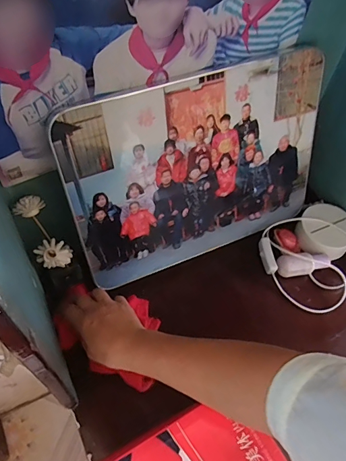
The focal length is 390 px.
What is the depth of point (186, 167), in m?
0.564
